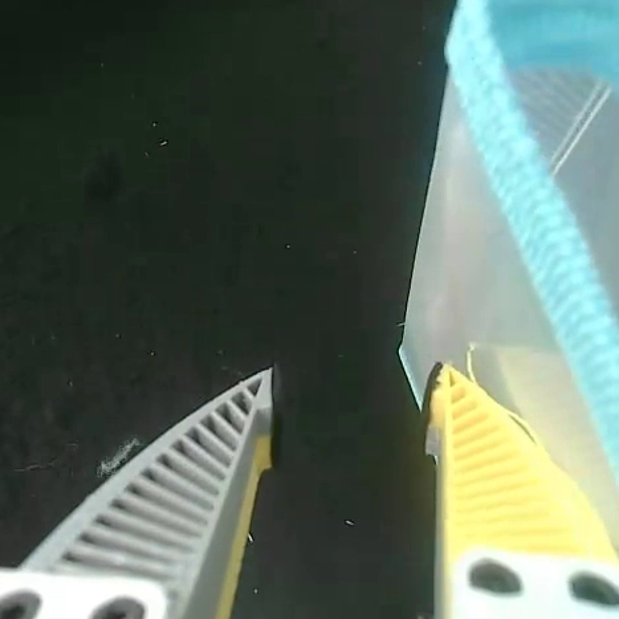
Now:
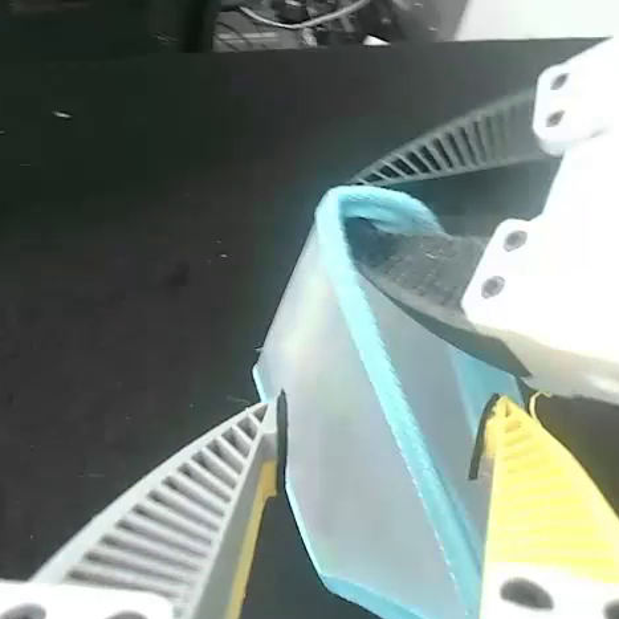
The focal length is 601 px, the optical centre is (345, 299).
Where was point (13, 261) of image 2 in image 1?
out of view
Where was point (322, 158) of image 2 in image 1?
[271, 14]
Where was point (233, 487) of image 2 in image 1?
on the gripper
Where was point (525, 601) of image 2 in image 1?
on the gripper
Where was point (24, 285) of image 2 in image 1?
out of view
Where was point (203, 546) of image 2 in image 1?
on the gripper
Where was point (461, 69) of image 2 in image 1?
out of view
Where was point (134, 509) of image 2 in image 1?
on the gripper
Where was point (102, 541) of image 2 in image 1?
on the gripper
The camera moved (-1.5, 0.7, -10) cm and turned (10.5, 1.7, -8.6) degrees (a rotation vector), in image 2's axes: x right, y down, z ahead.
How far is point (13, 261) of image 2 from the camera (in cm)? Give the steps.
Match in image 1: out of view, so can't triangulate
Depth by eye ~ 39.4 cm
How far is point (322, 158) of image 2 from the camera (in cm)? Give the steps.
Match in image 1: (271, 14)
Lens distortion: small
Corrected for the turn = (271, 14) rotated by (-10.5, -1.7, 8.6) degrees = (291, 130)
Disparity in x = 291 - 322 = -31 px
Pixels from centre = 291 - 345 = -54 px
Depth = (focal length * move right - pixels from centre * move ahead) / disparity = (601 * (-1.5) - (-54) * (-10)) / (-31) = (-901.5 - 540) / (-31) = -1441.5 / (-31) = 46.5 cm
